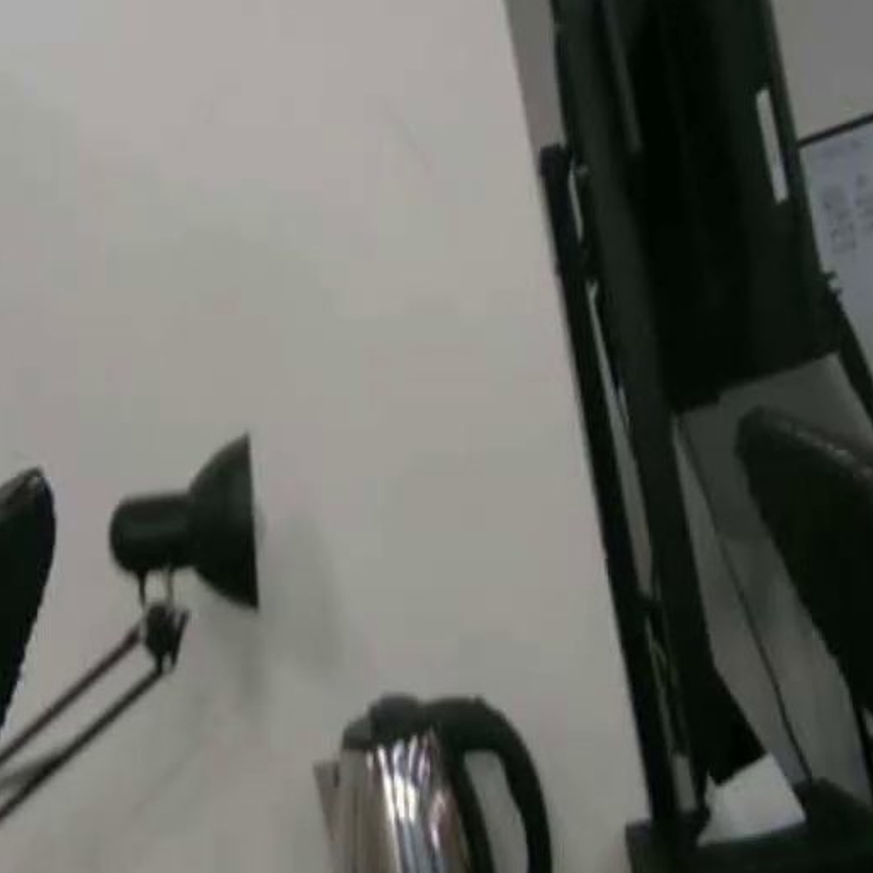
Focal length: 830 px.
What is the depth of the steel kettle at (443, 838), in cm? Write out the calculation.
True span ≈ 19.8 cm
Opposite edges: (334, 848), (547, 830)
Span in pixels = √((547 − 334)² + (848 − 830)²) = 214 px
Depth = focal length × true span ÷ span in pixels = 830 × 19.8 ÷ 214 = 76.8 cm
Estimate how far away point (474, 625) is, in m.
0.85
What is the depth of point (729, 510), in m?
2.00
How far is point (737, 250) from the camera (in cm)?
81.4
